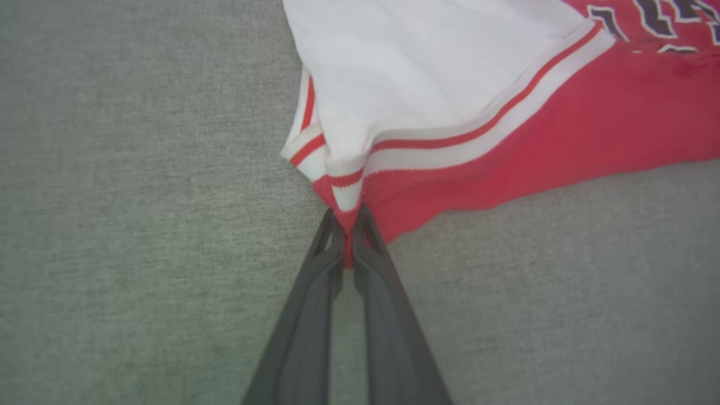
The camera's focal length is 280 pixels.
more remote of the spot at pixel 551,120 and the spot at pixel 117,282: The spot at pixel 551,120.
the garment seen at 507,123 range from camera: 12 centimeters.
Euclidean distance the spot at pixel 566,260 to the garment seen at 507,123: 7 centimeters.
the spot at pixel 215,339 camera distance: 10 centimeters.
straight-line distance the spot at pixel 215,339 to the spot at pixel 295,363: 6 centimeters.
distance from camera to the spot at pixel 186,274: 10 centimeters.
